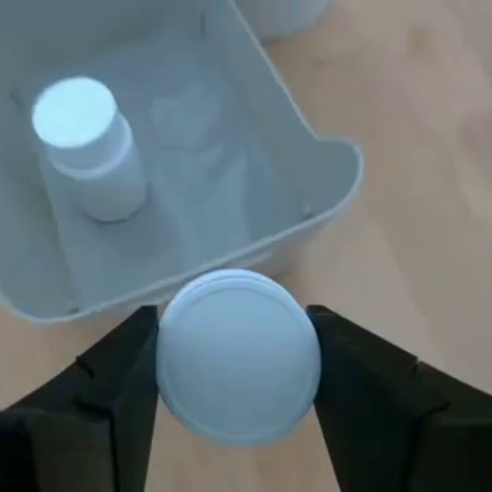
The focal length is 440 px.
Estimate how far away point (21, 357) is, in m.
0.224
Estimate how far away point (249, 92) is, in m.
0.246
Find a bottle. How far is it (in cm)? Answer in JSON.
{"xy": [82, 129], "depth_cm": 18.4}
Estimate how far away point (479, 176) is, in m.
0.231
